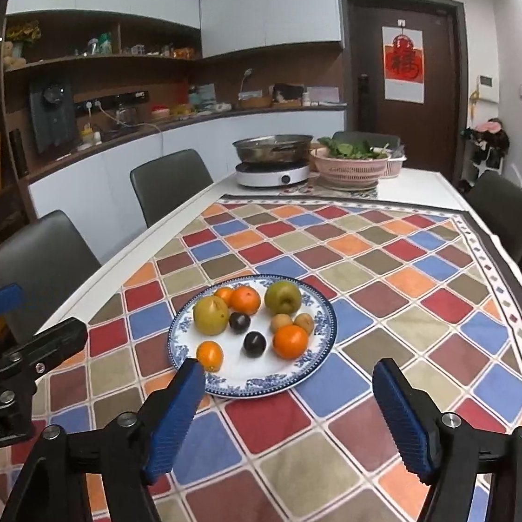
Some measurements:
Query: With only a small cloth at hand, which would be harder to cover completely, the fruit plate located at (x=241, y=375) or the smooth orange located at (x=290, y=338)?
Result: the fruit plate
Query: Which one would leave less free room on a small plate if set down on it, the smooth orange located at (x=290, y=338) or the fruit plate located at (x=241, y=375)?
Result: the fruit plate
